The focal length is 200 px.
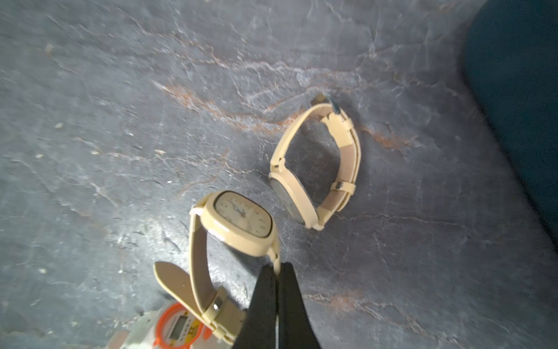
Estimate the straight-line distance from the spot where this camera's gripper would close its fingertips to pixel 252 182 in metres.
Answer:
0.056

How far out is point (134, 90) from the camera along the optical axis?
0.135m

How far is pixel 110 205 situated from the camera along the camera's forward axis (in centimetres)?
13.4

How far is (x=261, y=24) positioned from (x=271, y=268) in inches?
5.50

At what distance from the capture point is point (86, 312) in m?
0.133

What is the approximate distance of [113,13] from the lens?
0.137 metres

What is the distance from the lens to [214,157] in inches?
5.13

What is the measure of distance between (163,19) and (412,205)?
0.662 ft

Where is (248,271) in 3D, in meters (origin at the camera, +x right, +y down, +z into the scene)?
(-0.017, 0.062, 0.127)

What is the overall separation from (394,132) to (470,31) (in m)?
0.066

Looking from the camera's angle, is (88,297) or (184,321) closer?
(184,321)

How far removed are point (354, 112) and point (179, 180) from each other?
0.123 meters

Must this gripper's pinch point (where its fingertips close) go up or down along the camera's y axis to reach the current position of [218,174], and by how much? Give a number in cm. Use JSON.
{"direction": "up", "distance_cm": 4.7}

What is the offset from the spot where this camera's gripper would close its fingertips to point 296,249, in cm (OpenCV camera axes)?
(1.4, -0.3, 3.1)

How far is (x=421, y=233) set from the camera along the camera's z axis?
12.2cm

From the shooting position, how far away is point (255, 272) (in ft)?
0.417

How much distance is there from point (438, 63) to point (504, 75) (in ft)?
0.102

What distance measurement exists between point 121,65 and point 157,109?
0.130ft

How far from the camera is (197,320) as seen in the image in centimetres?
11.3

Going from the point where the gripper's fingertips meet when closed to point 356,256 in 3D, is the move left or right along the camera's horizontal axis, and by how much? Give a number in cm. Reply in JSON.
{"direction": "right", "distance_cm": 5.1}

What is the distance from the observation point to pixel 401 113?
0.124 metres

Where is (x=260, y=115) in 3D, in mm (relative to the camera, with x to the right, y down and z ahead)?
(-9, -33, 129)

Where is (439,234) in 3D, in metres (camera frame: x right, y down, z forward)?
(0.102, 0.038, 0.121)
